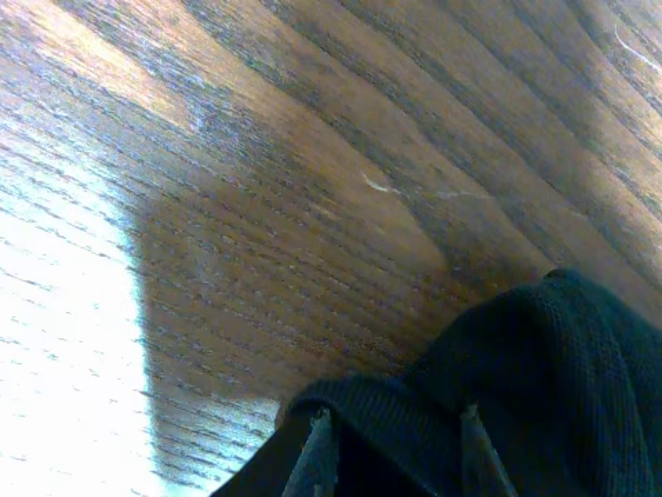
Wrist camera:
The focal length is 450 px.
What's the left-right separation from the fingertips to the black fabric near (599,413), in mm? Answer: Right by 48mm.
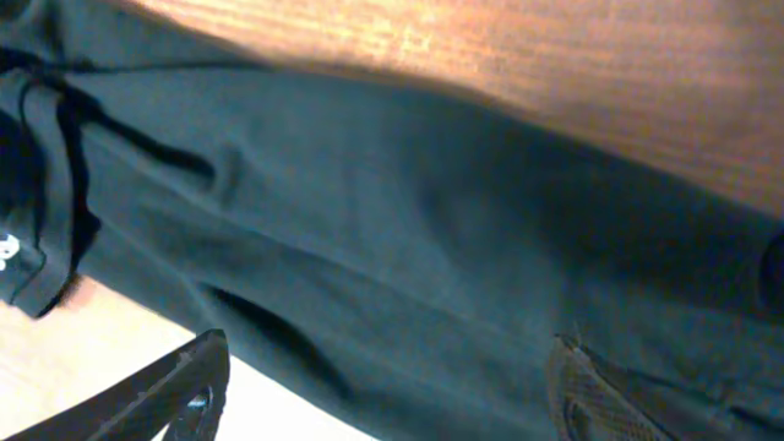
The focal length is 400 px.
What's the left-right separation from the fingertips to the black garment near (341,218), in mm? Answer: Left by 23mm.
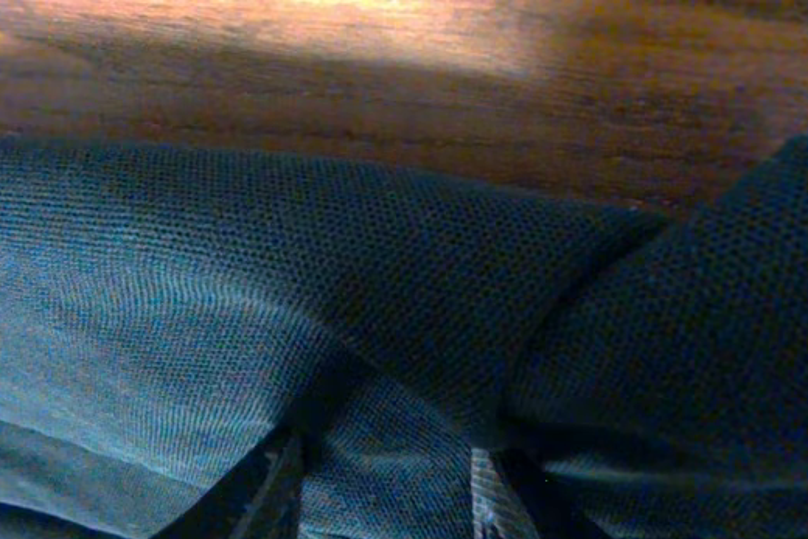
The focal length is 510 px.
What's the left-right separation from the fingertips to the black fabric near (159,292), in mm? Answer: Left by 37mm.
